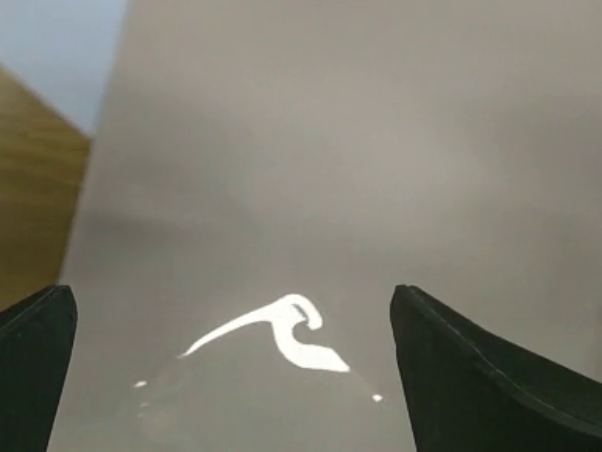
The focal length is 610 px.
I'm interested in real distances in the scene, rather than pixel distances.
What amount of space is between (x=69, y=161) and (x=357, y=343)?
0.416 ft

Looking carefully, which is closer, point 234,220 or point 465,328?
point 465,328

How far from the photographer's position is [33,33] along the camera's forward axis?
0.577 feet

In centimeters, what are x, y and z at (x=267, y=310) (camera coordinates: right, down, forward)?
(-1.3, 3.1, 22.2)

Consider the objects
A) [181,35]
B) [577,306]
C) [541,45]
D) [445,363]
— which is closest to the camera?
[445,363]

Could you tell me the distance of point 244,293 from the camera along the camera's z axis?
0.713ft

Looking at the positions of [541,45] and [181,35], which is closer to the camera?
[181,35]

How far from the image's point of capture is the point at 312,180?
220 mm

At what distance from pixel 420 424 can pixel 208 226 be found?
10.4cm

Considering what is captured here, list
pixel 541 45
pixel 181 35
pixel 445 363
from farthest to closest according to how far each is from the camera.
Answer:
pixel 541 45, pixel 181 35, pixel 445 363

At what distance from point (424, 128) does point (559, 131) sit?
0.065m

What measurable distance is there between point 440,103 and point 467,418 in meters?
0.156

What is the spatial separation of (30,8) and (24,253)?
2.92 inches

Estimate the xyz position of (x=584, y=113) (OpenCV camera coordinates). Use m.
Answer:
(0.118, -0.048, 0.264)

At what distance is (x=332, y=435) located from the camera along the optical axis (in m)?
0.243

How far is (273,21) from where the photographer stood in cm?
20.4

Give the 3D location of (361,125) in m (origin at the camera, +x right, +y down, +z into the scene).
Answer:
(0.021, -0.037, 0.224)

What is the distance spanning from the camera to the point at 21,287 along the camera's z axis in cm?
18.7

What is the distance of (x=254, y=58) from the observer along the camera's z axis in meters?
0.204

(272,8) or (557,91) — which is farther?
(557,91)

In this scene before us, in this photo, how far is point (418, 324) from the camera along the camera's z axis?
5.19 inches

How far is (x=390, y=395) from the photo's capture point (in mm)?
250

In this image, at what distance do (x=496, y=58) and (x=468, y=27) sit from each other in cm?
1.8
